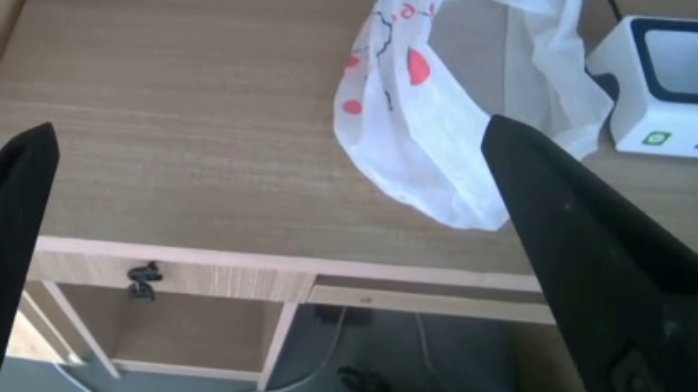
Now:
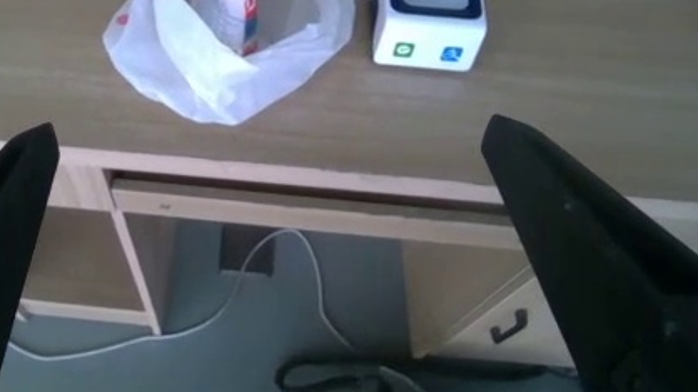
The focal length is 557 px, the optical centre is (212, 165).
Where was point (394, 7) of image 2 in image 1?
[654, 94]
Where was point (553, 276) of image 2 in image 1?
on the gripper
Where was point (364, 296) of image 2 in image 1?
[471, 345]
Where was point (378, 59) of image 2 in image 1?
[621, 146]
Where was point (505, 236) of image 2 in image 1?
out of view
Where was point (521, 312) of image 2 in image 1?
out of view
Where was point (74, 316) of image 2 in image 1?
[172, 373]
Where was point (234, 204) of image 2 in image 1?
[446, 299]
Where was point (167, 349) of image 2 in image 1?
out of view
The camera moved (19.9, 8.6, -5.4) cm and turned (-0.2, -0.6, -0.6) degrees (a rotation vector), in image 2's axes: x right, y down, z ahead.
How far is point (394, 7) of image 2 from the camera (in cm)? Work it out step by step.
In image 1: (654, 94)
Lens distortion: small
Corrected for the turn = (654, 94) rotated by (0.2, 0.6, 0.6) degrees = (665, 96)
Shift in x = 665 - 394 = 271 px
Pixels from centre = 665 - 212 = 453 px
Depth = (focal length * move right - pixels from centre * move ahead) / shift = (557 * 19.9 - 453 * (-5.4)) / 271 = (11084.3 - (-2446.2)) / 271 = 13530.5 / 271 = 49.9 cm
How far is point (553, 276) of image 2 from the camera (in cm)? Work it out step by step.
In image 1: it moves with the camera, so can't triangulate
Estimated depth ~ 10.3 cm
